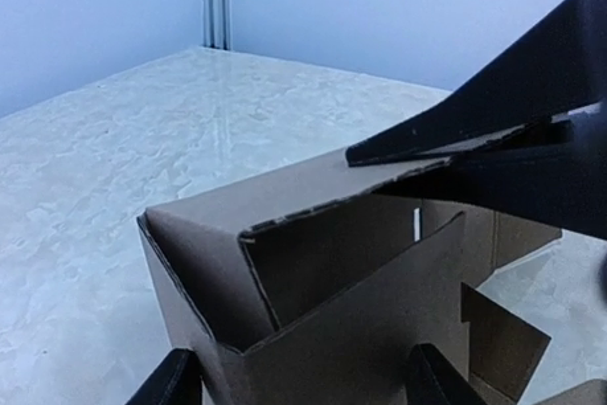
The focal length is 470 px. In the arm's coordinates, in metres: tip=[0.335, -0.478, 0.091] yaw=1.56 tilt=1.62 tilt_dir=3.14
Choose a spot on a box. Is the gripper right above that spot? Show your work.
Box: at (295, 331)
Spot straight below the gripper: (300, 365)
Error right in the picture: about -0.001 m
Error up in the picture: about -0.011 m (measured in the arm's xy plane; from this camera angle, the point appears above the landing spot)
Picture right, in the arm's axes = (cos(yaw), sin(yaw)) = (cos(1.56), sin(1.56)) = (0.011, 1.000)
Picture up, in the arm's axes = (-sin(yaw), cos(yaw)) = (-1.000, 0.011)
Move = error right * picture right + error up * picture up = -0.001 * (0.011, 1.000) + (-0.011) * (-1.000, 0.011) = (0.011, -0.001) m
New position = tip + move = (0.335, -0.478) + (0.011, -0.001) = (0.346, -0.479) m
Distance to move = sqrt(0.011^2 + (-0.001)^2) = 0.011 m
Lined up (within 0.02 m)? 0.011 < 0.02, so yes
